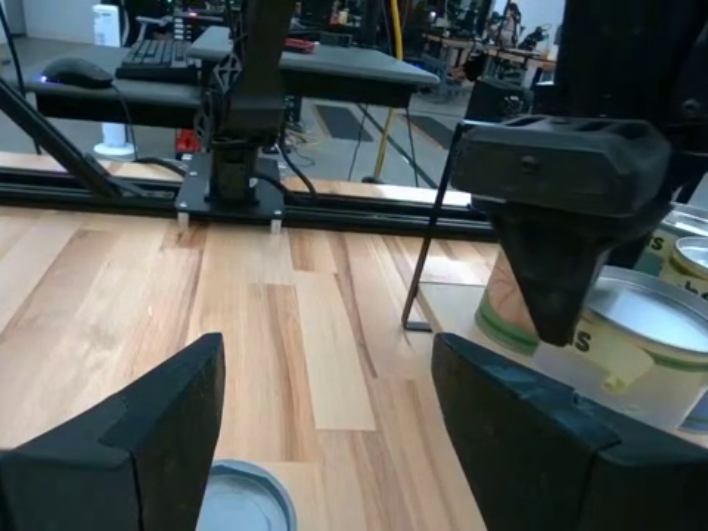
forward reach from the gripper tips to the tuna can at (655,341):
3.1 inches
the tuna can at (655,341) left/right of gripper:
right
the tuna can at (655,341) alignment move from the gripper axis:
right: 5.6 inches, then down: 1.7 inches
